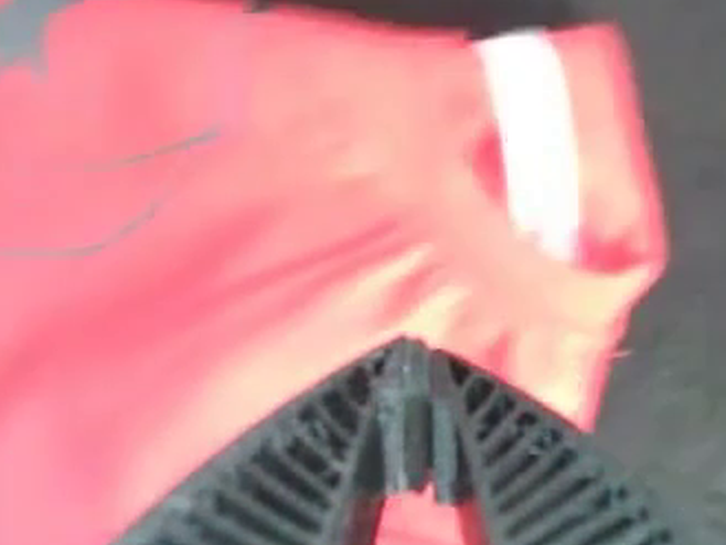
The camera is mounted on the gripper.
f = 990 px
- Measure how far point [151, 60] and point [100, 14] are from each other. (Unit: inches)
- 0.6 inches
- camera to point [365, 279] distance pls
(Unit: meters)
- 0.224 meters
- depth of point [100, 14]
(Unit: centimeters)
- 23.4 centimeters
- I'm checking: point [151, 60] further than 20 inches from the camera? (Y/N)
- N
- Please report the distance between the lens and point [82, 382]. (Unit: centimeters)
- 23.2 centimeters
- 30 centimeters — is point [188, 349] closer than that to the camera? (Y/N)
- Y
